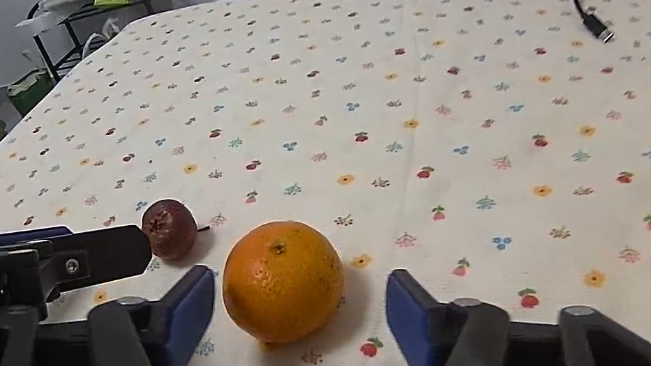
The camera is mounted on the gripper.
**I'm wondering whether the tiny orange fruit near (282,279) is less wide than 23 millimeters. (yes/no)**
no

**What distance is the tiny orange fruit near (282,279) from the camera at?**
Approximately 16.1 centimeters.

